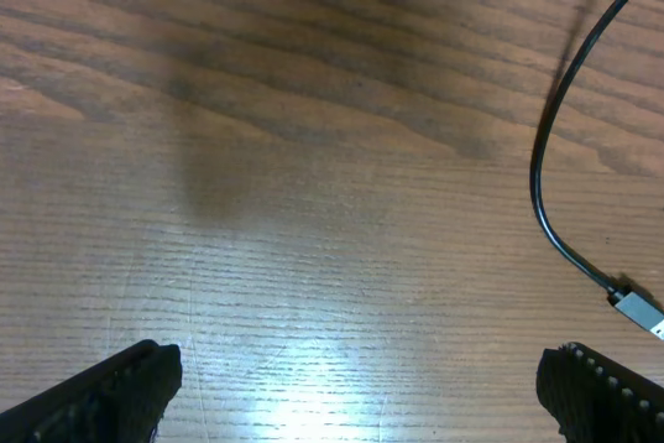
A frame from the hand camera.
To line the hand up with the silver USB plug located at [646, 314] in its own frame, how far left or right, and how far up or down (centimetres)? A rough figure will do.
16 centimetres right and 7 centimetres down
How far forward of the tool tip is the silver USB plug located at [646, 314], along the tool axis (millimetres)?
~102 millimetres
